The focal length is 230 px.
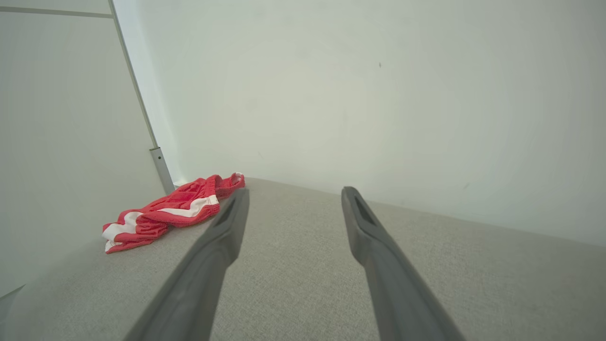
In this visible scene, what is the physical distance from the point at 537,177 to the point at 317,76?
0.485 metres

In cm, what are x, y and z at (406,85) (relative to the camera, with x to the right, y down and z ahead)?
(20.7, -20.6, 46.4)

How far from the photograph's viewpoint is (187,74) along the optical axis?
0.837 metres

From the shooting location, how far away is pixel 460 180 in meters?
0.469

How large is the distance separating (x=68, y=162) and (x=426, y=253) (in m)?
1.098

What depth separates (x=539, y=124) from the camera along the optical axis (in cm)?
37.0

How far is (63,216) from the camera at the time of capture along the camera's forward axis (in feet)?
2.577

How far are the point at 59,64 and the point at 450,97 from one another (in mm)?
1129

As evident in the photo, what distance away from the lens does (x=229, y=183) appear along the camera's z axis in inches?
20.39

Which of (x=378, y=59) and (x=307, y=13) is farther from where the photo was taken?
(x=307, y=13)

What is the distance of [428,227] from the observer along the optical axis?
0.335 metres

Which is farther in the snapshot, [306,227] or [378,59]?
[378,59]

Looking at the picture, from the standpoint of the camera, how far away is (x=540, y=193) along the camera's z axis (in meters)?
0.400

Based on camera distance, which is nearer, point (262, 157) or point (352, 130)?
point (352, 130)

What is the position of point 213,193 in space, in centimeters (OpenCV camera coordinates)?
(-17.1, 1.0, 44.1)

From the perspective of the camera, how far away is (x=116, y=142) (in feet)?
2.907

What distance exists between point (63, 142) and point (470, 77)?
1.167 metres
